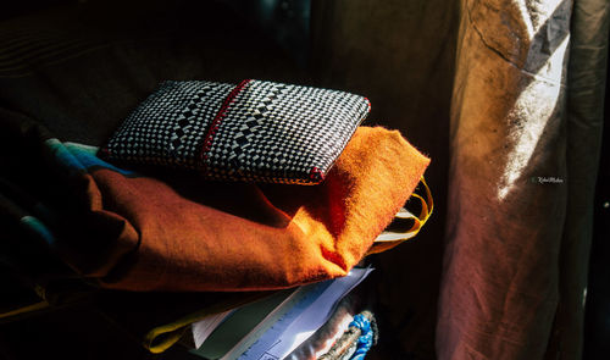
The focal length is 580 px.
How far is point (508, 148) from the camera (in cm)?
64.5
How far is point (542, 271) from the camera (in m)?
0.658
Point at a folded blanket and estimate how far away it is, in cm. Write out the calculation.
Pixel: (233, 222)
Edges: (54, 244), (405, 200)
Size in the image = √((405 - 54)² + (244 - 200)²) = 354 px
True size ≈ 35.0 cm
Depth = focal length · true size / size in the image = 580 · 35.0 / 354 = 57.3 cm
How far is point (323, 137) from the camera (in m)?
0.602
